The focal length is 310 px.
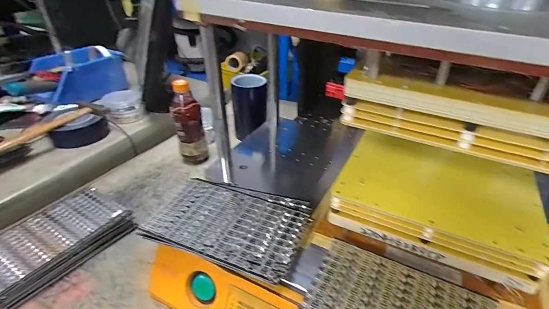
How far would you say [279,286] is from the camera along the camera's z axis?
0.366 m

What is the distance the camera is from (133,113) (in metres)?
0.918

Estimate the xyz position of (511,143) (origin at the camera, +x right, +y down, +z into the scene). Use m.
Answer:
(0.212, -0.010, 0.257)

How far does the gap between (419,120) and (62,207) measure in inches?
23.19

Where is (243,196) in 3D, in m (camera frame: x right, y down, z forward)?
(-0.044, 0.063, 0.460)

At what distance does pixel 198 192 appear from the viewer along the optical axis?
1.539 feet

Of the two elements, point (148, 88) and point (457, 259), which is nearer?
point (457, 259)

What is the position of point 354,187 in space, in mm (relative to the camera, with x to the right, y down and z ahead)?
(106, 43, 393)

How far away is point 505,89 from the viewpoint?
270 millimetres

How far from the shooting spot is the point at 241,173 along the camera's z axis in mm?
725

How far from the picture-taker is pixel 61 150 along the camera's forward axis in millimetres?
776

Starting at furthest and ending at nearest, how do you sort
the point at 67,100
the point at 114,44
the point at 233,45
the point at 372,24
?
the point at 233,45
the point at 114,44
the point at 67,100
the point at 372,24

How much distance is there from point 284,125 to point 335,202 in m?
0.358

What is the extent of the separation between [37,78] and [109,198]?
0.564 meters

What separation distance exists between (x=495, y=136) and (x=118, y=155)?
79.0 centimetres

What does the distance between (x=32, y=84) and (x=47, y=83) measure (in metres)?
0.041

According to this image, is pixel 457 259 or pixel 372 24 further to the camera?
pixel 457 259

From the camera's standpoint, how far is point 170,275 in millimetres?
437

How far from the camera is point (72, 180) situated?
0.713 meters

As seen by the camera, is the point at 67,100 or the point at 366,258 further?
the point at 67,100

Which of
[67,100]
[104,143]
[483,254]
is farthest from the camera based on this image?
[67,100]

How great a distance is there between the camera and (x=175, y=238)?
0.396 m

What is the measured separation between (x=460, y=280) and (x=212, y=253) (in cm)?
31.0
